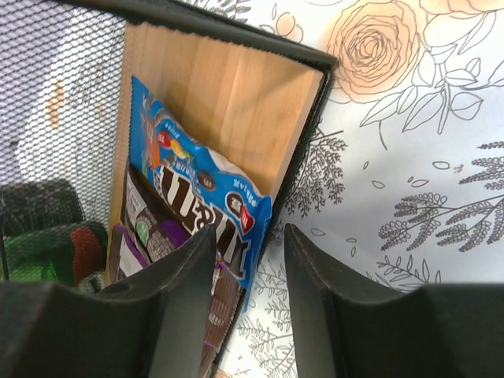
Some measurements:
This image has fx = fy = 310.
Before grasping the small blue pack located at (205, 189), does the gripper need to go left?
Yes.

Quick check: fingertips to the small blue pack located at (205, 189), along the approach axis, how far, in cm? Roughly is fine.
Something like 2 cm.

